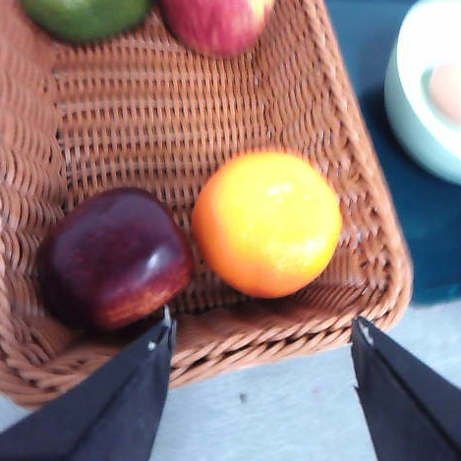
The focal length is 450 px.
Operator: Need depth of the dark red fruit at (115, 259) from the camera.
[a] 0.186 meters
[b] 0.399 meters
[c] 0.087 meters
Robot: [a]
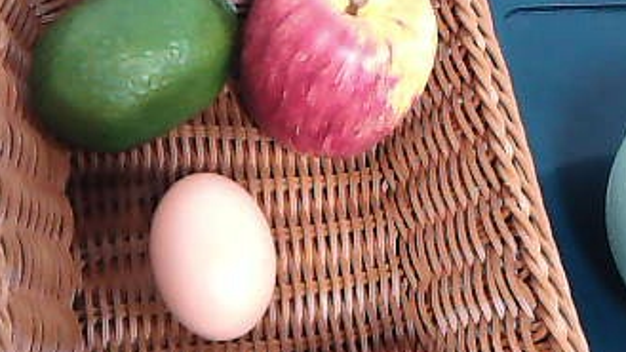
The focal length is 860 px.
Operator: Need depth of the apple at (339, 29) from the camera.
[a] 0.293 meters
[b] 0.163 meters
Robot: [a]
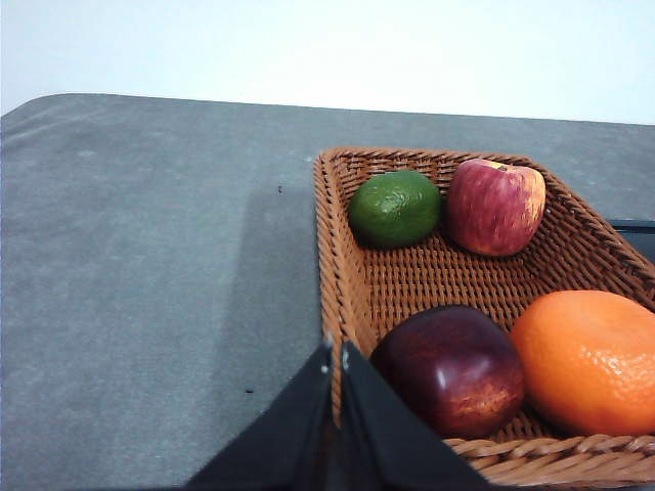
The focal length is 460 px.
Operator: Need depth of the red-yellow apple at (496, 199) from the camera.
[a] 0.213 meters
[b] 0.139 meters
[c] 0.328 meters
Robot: [c]
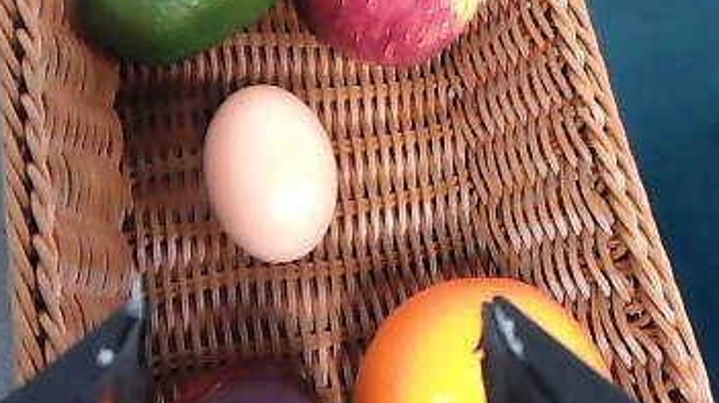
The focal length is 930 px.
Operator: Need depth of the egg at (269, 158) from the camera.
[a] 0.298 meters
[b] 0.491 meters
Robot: [a]
